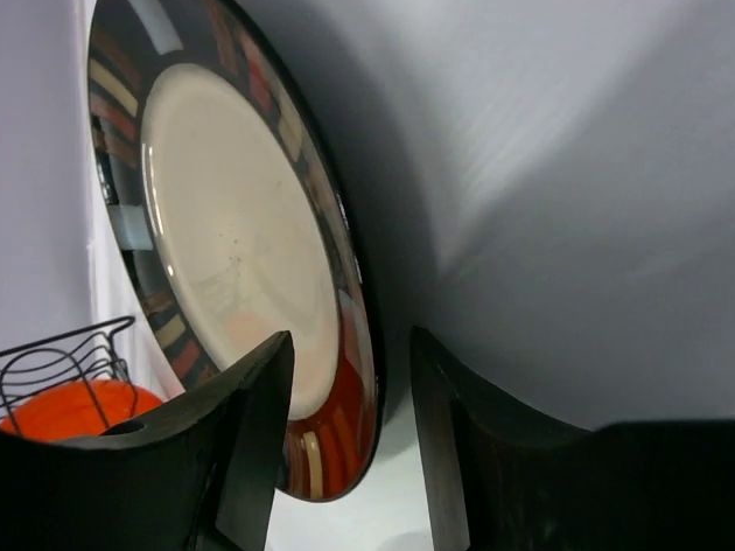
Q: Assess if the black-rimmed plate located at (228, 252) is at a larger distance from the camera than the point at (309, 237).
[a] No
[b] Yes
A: b
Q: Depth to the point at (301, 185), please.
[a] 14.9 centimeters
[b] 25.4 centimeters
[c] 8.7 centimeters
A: a
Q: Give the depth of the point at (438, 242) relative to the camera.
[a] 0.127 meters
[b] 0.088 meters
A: a
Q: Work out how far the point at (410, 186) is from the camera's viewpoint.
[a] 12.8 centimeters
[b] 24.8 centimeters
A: a
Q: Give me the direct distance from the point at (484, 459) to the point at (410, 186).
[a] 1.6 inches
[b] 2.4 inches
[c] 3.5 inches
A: c
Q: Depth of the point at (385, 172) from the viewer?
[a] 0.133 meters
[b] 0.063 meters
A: a
